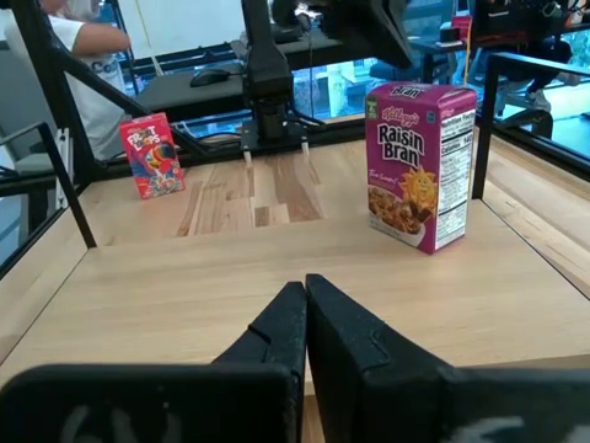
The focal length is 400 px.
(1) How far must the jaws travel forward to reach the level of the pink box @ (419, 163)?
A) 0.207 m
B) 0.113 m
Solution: A
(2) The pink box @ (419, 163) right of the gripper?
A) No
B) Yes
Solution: B
